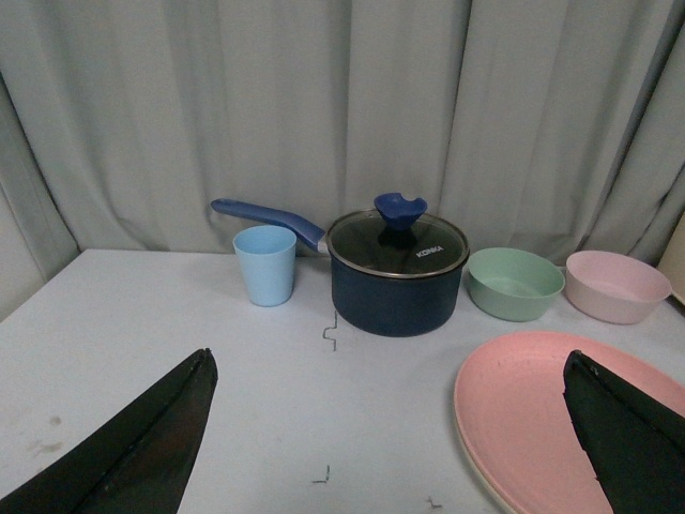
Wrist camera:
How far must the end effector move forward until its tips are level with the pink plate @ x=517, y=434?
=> about 17.4 centimetres
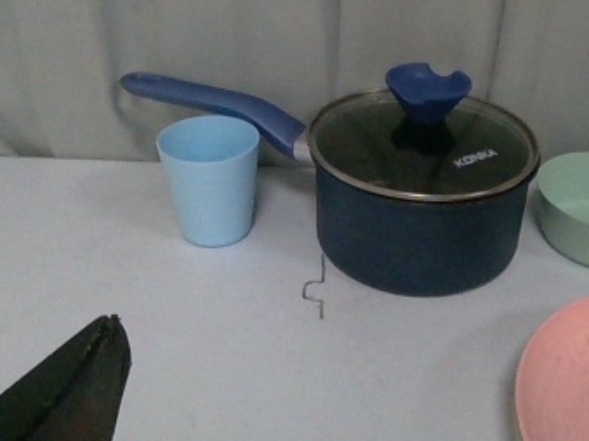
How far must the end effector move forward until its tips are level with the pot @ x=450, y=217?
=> about 30.7 centimetres
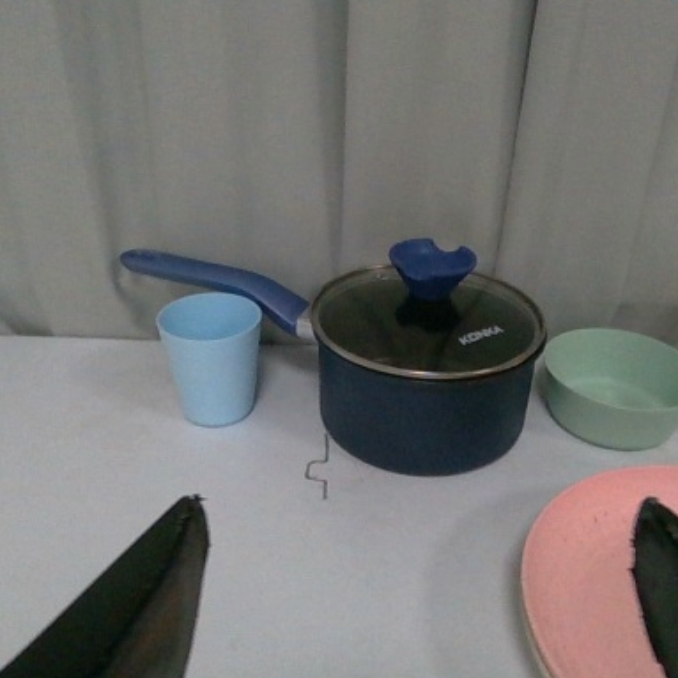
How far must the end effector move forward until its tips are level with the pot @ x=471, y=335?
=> about 34.6 centimetres
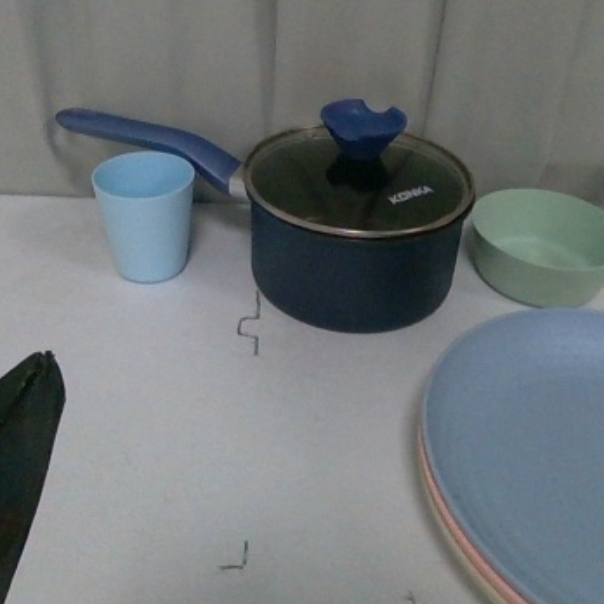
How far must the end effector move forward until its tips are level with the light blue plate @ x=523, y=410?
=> about 23.2 centimetres
